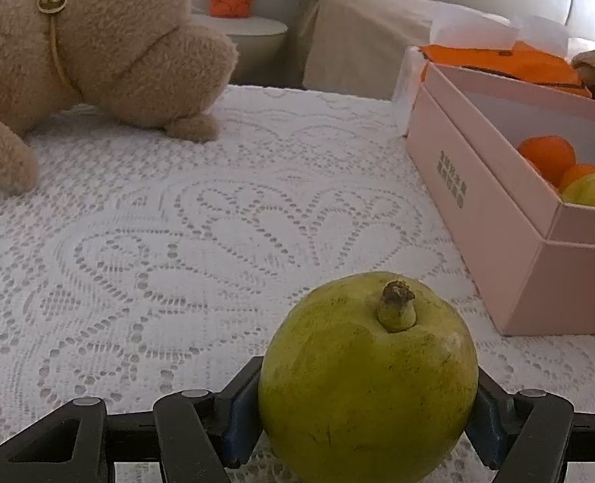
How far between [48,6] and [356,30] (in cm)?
87.2

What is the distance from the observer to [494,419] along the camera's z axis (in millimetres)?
95

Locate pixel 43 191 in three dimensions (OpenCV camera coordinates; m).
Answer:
(-0.138, -0.027, 0.244)

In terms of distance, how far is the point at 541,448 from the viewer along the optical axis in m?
0.07

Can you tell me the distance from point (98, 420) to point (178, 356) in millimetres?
85

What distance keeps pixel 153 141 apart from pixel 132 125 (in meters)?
0.03

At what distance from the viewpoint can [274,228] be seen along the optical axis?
244 mm

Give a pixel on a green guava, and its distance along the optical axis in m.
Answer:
(367, 388), 0.095 m

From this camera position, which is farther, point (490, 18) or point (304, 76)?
point (304, 76)

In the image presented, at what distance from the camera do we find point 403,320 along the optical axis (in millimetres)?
98

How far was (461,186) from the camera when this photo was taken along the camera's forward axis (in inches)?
9.81

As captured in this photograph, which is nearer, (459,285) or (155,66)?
(459,285)

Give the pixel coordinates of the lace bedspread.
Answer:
(92, 278)

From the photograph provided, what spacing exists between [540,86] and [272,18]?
4.336 ft

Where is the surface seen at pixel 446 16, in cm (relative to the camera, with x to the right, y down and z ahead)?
(11.6, -18.3, 36.1)

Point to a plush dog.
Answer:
(79, 46)

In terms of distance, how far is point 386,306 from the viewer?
3.86 inches

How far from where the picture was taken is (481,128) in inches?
9.16

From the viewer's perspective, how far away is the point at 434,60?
0.35 m

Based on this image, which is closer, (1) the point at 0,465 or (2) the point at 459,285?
(1) the point at 0,465
